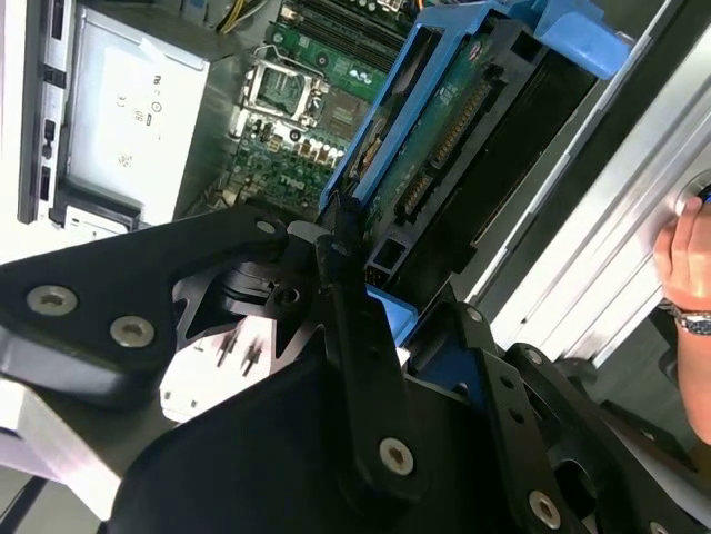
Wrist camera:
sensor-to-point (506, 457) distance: 7 cm.
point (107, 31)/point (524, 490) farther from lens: Point (107, 31).
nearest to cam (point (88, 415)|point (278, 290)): Point (88, 415).
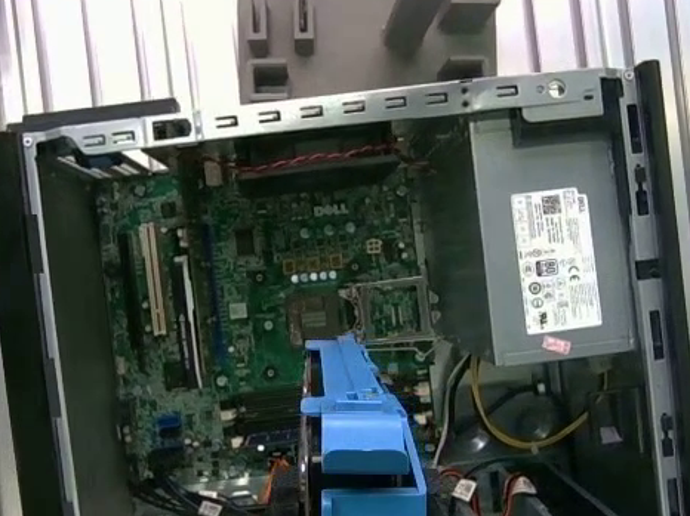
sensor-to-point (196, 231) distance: 41 cm.
